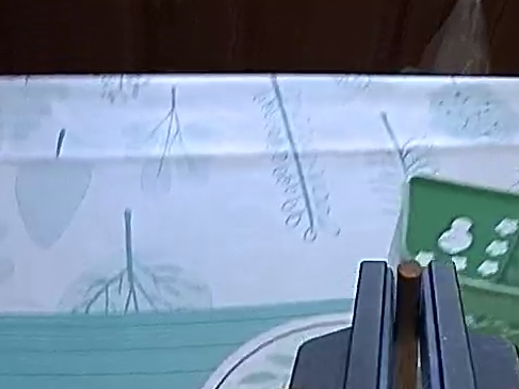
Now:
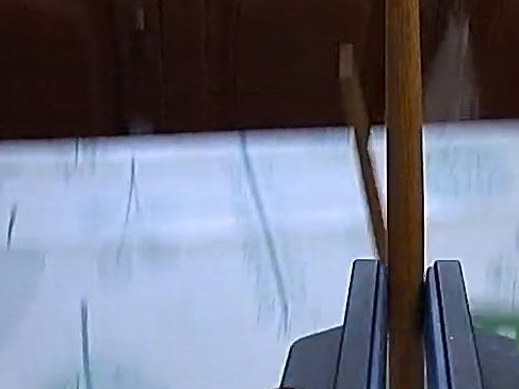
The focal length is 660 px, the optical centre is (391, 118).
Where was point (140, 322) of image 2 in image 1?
[179, 226]
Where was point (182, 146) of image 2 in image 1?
[218, 78]
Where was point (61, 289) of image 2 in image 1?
[106, 197]
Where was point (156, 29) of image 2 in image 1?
out of view
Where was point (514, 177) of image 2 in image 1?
out of view
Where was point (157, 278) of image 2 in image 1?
[195, 189]
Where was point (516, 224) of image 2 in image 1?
out of view
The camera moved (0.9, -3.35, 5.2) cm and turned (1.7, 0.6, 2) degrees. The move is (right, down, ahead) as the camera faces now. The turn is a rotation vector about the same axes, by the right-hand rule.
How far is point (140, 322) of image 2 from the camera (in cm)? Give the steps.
Match in image 1: (179, 226)
Lens distortion: too large to triangulate
Depth ≈ 36.7 cm
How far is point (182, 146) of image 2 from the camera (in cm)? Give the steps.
Match in image 1: (218, 78)
Lens distortion: too large to triangulate
Depth ≈ 49.4 cm
